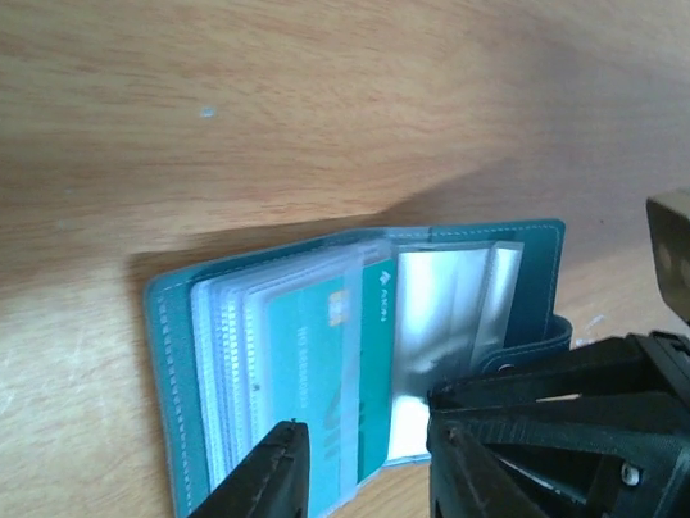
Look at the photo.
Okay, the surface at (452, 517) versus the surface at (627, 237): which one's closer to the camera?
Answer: the surface at (452, 517)
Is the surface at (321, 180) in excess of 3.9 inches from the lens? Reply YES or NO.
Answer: YES
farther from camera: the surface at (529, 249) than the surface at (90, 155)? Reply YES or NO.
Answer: YES
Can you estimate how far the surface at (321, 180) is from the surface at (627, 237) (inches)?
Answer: roughly 10.6 inches
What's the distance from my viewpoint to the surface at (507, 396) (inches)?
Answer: roughly 7.2 inches
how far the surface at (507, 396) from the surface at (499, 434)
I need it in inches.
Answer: roughly 1.0 inches
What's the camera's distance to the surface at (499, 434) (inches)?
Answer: roughly 6.4 inches
